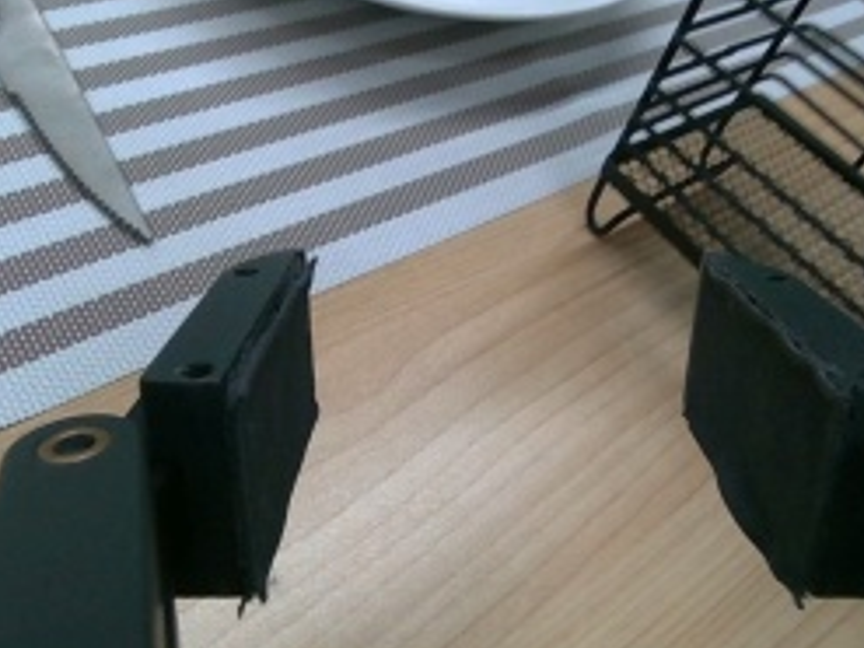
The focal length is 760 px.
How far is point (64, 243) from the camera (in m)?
0.208
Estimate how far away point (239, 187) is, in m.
0.233
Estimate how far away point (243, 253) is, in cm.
21.8
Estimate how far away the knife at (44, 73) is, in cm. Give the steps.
True span ≈ 1.9 cm
Edge pixels: (13, 89), (66, 63)
Span in pixels = √((66 - 13)² + (89 - 63)²) = 59 px
Distance from the camera = focal length × true span / span in pixels = 760 × 1.9 / 59 = 24.5 cm
